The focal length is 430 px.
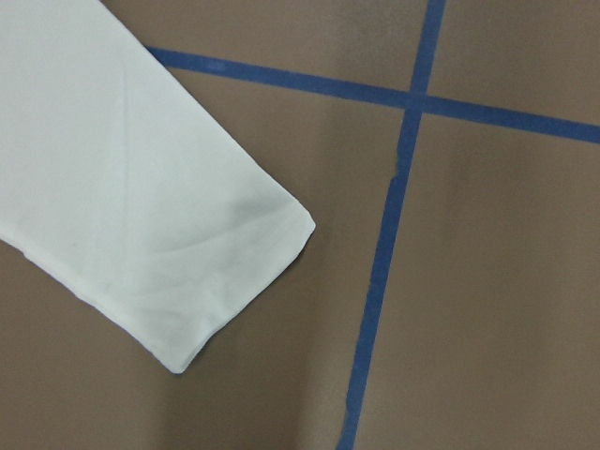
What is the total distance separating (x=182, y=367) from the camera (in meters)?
0.260

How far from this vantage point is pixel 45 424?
268mm

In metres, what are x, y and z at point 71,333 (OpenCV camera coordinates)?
(-0.142, 0.068, 0.268)

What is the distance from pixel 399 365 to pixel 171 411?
0.141 meters

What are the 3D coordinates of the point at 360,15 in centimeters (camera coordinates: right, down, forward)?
(3.5, -12.2, 25.4)

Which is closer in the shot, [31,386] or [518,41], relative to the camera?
[518,41]

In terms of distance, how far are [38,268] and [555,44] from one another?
0.336 metres

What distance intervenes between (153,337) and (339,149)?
0.158m

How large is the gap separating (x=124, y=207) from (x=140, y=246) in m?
0.025

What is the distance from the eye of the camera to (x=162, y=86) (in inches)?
10.27

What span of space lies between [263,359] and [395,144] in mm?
149

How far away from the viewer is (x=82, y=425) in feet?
0.876

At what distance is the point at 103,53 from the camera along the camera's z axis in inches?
10.35

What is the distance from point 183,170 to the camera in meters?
0.260

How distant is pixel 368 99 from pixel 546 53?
103mm

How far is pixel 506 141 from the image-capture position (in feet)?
0.817

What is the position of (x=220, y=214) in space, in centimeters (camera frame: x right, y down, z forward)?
(-4.8, -0.6, 25.7)

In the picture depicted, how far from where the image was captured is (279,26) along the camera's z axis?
257 mm

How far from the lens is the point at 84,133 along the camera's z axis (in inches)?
10.38
